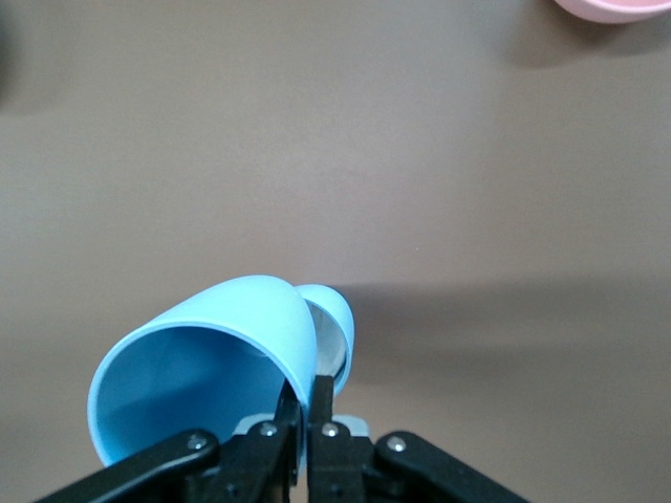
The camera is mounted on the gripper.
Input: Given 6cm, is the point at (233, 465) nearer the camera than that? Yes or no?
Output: no
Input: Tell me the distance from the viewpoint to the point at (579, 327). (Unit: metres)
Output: 0.334m
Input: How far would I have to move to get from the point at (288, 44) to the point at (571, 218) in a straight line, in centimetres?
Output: 27.8cm
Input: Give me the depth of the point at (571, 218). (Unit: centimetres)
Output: 32.8cm
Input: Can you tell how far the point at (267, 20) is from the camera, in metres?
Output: 0.348m
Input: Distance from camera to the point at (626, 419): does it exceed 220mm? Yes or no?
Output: yes
